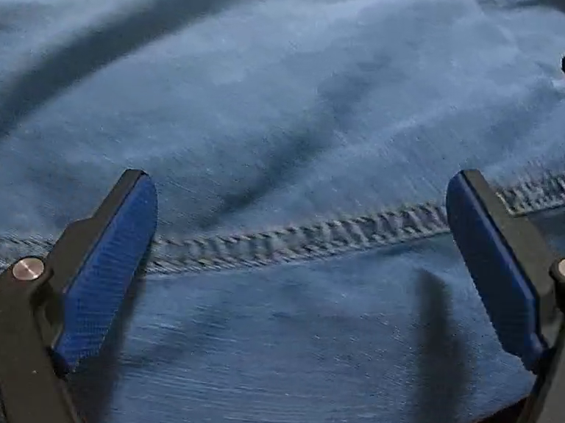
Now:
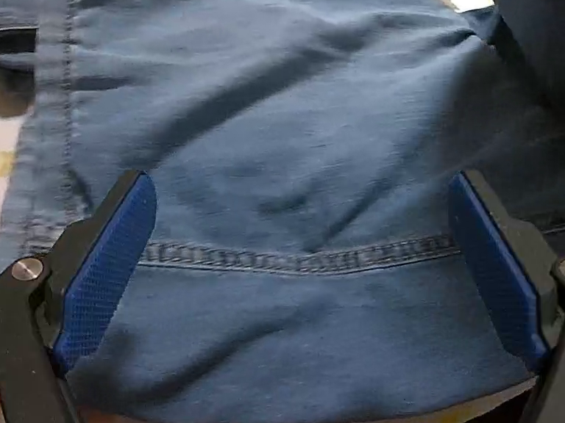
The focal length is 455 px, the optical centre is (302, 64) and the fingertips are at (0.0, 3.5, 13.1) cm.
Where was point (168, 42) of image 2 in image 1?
out of view
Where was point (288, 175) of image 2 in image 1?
[174, 134]
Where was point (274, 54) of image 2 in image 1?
out of view
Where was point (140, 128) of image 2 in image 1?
out of view
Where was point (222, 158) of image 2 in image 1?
[89, 117]
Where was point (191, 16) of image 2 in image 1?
out of view
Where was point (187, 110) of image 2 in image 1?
[45, 59]
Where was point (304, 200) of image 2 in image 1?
[195, 167]
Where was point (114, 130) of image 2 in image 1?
out of view
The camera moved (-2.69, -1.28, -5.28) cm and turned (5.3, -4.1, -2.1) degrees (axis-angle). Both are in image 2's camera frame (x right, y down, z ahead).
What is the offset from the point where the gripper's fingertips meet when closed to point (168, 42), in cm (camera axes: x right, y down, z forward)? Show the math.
In image 1: out of view, so can't triangulate
Depth ≈ 22.7 cm
Right of the camera ≈ -6.9 cm
Down from the camera ≈ -1.2 cm
From the fingertips = (right, down, depth) - fingertips = (-6.9, -1.2, 22.7) - (0.0, 3.5, 13.1) = (-6.9, -4.7, 9.6) cm
Between the fingers? no
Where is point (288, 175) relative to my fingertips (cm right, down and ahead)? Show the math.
In image 1: (174, 134)
Lens distortion: small
Corrected for the turn = (174, 134) rotated by (-5.3, 4.1, 2.1) degrees = (203, 172)
Parallax in x = 203 - 288 = -85 px
Pixels from centre = 203 - 302 = -99 px
Depth = (focal length × move right - pixels from centre × move ahead) / parallax = (455 × (-2.69) - (-99) × (-5.28)) / (-85) = (-1223.95 - 522.72) / (-85) = -1746.67 / (-85) = 20.5 cm
Right of the camera = (x - centre x) × depth / focal length = (288 - 302) × 20.5 / 455 = -0.6 cm
Down from the camera = (y - centre y) × depth / focal length = (175 - 64) × 20.5 / 455 = 5.0 cm
From the fingertips = (right, down, depth) - fingertips = (-0.6, 5.0, 20.5) - (0.0, 3.5, 13.1) = (-0.6, 1.5, 7.4) cm
Between the fingers? no
